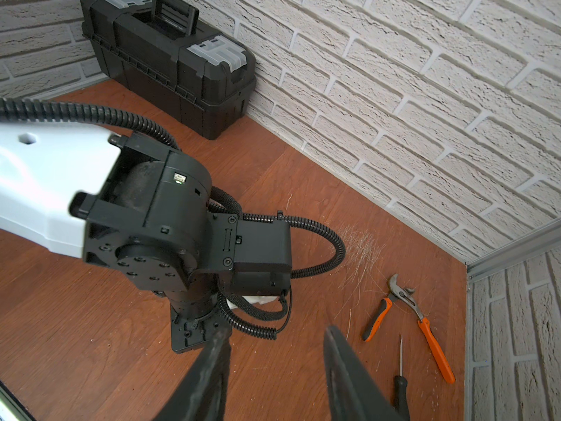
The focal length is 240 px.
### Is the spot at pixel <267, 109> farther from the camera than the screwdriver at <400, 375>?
Yes

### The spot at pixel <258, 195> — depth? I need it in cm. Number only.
58.4

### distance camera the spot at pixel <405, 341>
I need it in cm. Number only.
49.2

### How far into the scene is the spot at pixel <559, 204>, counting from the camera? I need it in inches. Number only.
19.8

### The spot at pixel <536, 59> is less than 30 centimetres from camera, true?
No

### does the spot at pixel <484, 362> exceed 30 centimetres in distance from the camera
Yes

